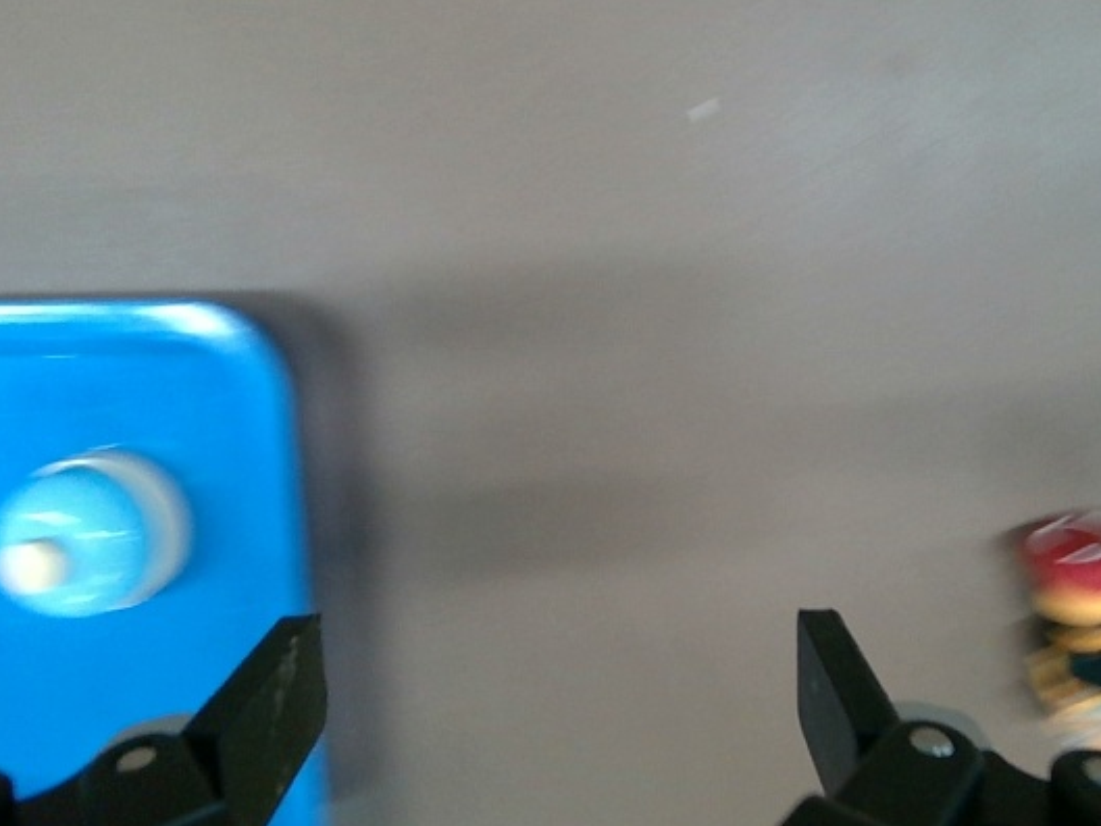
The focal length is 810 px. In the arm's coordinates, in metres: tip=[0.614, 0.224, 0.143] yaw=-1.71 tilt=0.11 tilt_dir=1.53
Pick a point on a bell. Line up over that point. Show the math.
Bell: at (82, 533)
Where the gripper would land: (623, 441)
Offset right in the picture ≈ -0.202 m
Offset up in the picture ≈ -0.030 m
Picture right, in the arm's axes = (cos(yaw), sin(yaw)) = (cos(-1.71), sin(-1.71)) = (-0.139, -0.990)
Picture up, in the arm's axes = (-sin(yaw), cos(yaw)) = (0.990, -0.139)
Move = offset right × picture right + offset up × picture up = -0.202 × (-0.139, -0.990) + (-0.030) × (0.990, -0.139) = (-0.002, 0.204) m
Target = tip + move = (0.614, 0.224) + (-0.002, 0.204) = (0.612, 0.428) m
Length of the move = √((-0.002)² + 0.204²) = 0.204 m
Lined up before the move (within 0.02 m)? 0.204 ≥ 0.02, so no
